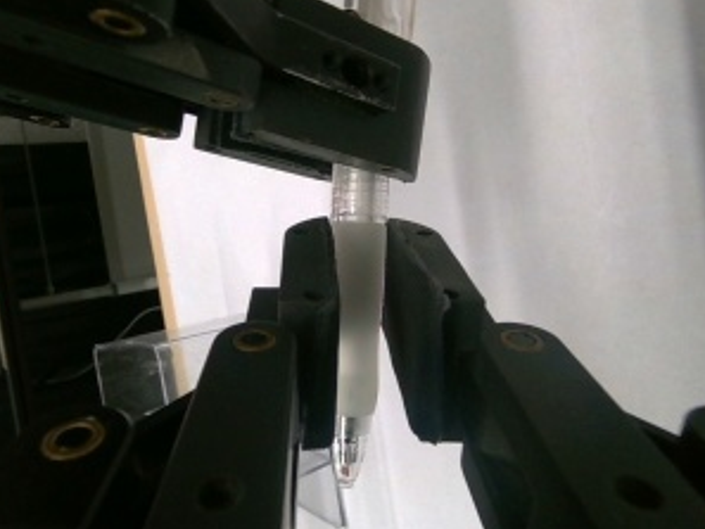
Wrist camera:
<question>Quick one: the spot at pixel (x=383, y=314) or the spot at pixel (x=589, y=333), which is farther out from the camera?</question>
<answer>The spot at pixel (x=589, y=333).</answer>
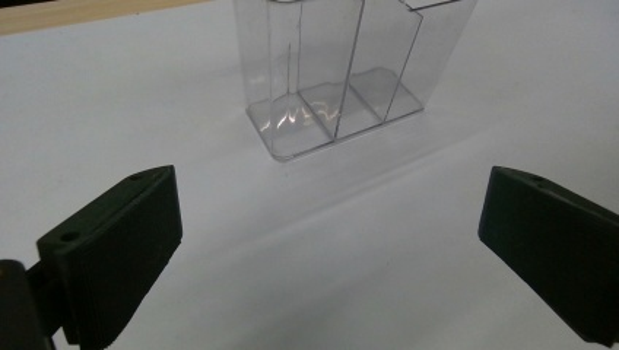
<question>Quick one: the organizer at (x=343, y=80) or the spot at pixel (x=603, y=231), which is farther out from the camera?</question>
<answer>The organizer at (x=343, y=80).</answer>
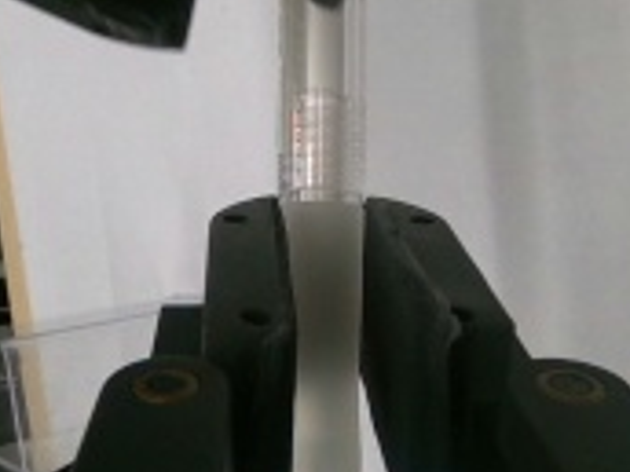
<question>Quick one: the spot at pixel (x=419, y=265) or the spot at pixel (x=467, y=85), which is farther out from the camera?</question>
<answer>The spot at pixel (x=467, y=85).</answer>
